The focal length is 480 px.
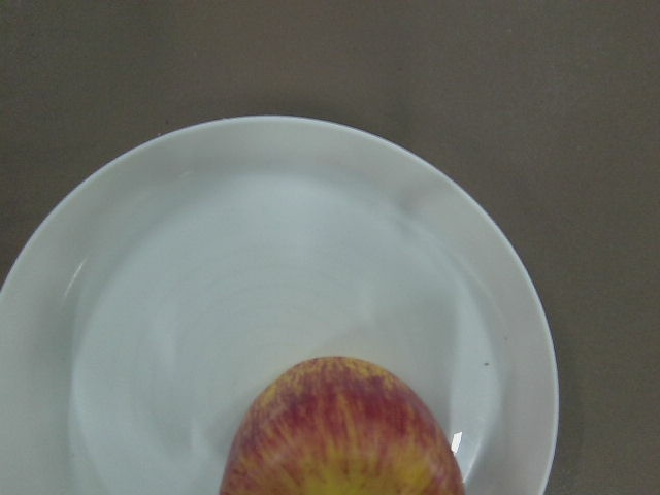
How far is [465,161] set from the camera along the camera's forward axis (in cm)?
17.5

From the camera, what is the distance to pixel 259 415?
0.436 feet

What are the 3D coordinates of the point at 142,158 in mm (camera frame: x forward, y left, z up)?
(154, 60, 30)

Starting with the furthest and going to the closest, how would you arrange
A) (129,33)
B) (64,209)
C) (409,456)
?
(129,33)
(64,209)
(409,456)

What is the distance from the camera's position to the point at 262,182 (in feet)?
0.547

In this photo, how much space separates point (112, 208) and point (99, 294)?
30 millimetres

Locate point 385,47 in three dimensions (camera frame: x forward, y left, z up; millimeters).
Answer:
(174, -20, 74)

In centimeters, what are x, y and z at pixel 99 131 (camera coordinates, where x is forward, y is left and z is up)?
(17.2, 8.3, 4.3)

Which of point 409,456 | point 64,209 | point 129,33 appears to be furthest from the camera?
point 129,33

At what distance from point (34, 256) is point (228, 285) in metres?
0.062

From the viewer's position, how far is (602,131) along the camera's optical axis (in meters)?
0.177

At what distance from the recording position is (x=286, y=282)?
0.170 meters

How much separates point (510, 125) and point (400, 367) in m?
0.097

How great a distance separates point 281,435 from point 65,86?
0.469ft

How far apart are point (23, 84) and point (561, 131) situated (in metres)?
0.196

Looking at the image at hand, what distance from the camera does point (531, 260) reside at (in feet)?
0.578

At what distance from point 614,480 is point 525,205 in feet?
0.353

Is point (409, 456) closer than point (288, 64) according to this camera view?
Yes

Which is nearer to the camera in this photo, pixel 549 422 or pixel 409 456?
pixel 409 456

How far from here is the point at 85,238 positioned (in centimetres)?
15.9

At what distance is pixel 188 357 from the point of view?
0.553 ft

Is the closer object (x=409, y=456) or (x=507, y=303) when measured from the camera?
(x=409, y=456)

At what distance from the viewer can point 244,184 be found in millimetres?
166
